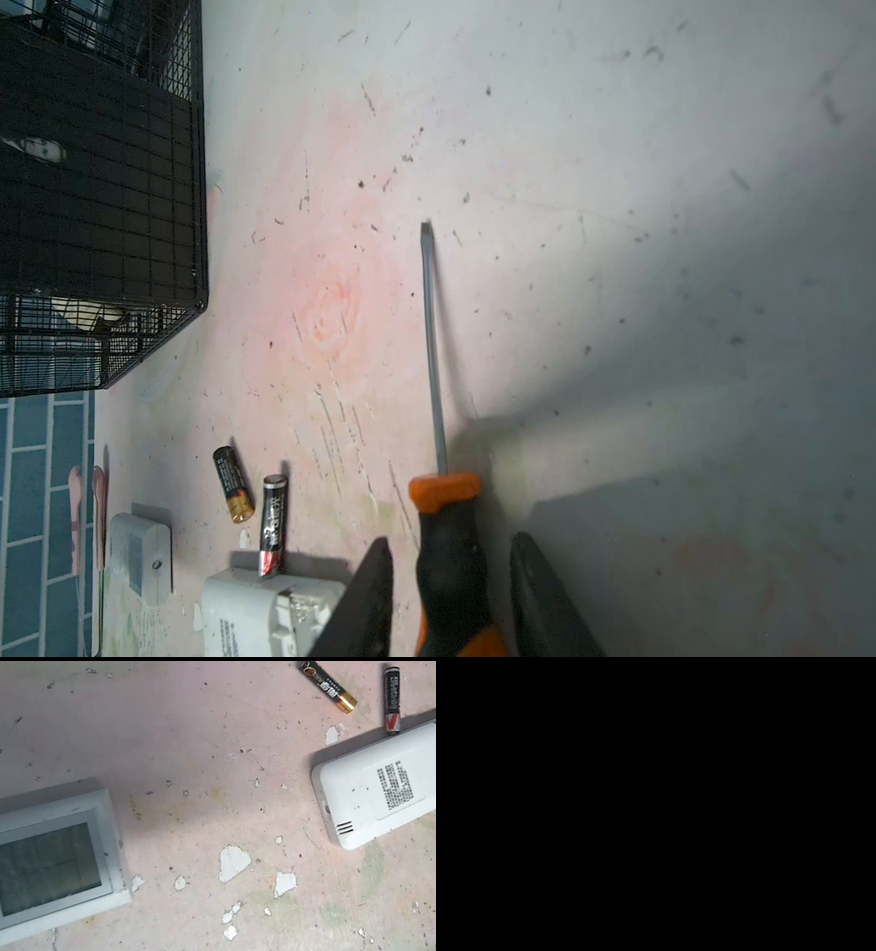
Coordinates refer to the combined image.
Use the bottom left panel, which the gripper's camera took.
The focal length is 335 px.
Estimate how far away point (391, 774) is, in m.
0.217
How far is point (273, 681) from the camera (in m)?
0.215
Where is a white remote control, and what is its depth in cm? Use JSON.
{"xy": [391, 783], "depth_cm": 21.7}
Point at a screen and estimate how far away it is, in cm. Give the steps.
Location: (44, 869)
Edges: (36, 835), (53, 900)
Size in the image = sqrt((53 - 36)^2 + (900 - 835)^2) = 67 px
Actual size ≈ 3.0 cm
Distance from the camera = focal length * actual size / size in the image = 335 * 3.0 / 67 = 15.0 cm
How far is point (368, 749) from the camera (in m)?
0.218
